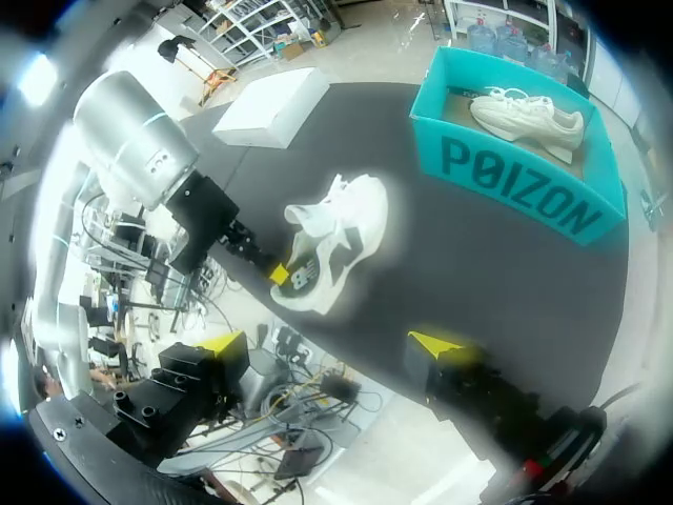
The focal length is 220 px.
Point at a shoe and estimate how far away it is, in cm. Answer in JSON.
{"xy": [342, 230], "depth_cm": 36.0}
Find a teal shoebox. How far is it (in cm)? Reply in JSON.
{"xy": [489, 158], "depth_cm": 24.4}
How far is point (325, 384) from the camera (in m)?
1.013
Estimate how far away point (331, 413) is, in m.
0.912
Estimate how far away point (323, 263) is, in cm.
35.2
